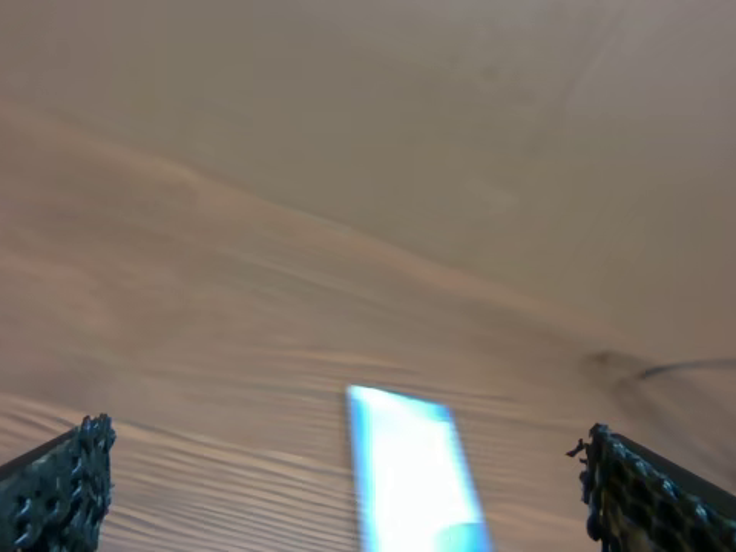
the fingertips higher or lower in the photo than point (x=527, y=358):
Lower.
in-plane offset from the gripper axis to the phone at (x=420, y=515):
Right: 42 mm, then down: 194 mm.
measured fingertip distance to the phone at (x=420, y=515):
242 mm.
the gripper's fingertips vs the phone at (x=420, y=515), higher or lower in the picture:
Higher.
